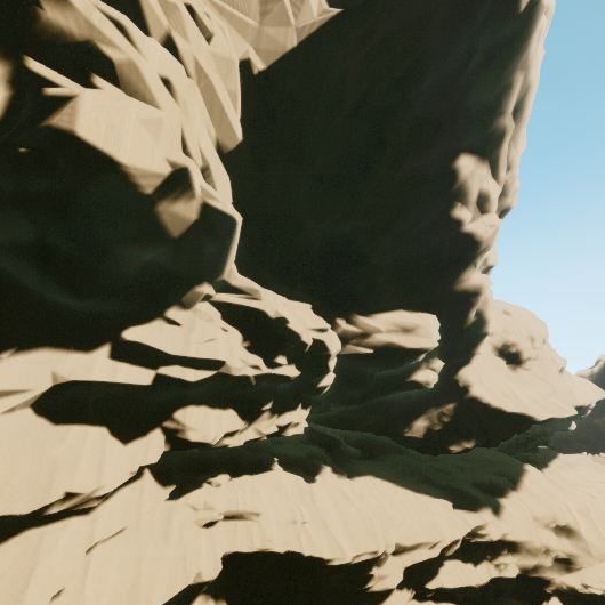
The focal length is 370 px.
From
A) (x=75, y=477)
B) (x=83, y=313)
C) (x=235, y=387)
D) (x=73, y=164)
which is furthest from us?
(x=235, y=387)

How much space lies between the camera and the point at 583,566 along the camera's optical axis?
21938 millimetres

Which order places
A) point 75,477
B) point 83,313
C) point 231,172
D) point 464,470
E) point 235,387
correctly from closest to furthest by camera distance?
1. point 75,477
2. point 83,313
3. point 235,387
4. point 231,172
5. point 464,470

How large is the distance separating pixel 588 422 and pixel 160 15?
91.3 metres

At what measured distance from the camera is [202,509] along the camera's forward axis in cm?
1341

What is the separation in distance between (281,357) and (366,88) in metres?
14.9

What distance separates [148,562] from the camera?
903 centimetres

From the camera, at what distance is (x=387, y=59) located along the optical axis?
19.0 meters

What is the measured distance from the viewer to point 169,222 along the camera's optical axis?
909 cm

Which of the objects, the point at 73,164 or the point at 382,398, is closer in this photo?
the point at 73,164

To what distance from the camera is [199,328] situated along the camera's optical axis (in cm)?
1275

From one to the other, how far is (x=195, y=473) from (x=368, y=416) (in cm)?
1669

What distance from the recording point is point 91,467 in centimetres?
923

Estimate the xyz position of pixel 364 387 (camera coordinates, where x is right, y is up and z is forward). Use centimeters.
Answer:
(407, -561, 2423)

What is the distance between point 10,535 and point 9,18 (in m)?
10.4

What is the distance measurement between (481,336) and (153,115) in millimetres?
27253

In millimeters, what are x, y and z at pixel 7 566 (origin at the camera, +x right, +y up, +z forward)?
(-5867, -5249, 7118)

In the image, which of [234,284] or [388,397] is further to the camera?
[388,397]

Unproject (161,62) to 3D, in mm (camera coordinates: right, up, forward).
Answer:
(-3377, 5739, 8624)

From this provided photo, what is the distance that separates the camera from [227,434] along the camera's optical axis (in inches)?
557

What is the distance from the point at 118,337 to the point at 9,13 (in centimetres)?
734

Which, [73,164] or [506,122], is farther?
[506,122]

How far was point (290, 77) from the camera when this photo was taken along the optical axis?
56.4ft
